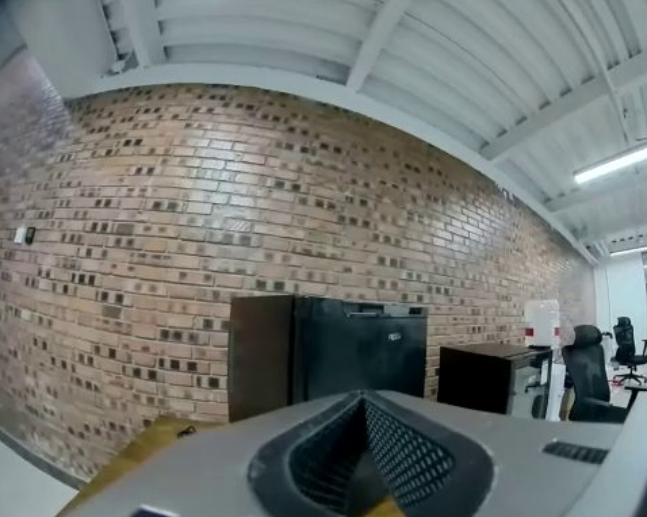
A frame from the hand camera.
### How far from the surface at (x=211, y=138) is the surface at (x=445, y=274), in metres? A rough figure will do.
Just about 1.53 metres.

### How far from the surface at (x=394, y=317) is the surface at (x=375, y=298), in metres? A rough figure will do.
Just about 0.60 metres.

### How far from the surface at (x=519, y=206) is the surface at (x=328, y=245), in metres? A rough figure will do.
Just about 2.18 metres.

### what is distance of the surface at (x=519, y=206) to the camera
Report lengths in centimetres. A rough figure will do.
The camera is 158 centimetres from the surface at (x=519, y=206).

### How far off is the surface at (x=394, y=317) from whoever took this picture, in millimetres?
It's about 390 millimetres away.

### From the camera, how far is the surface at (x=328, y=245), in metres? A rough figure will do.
Approximately 0.98 metres.

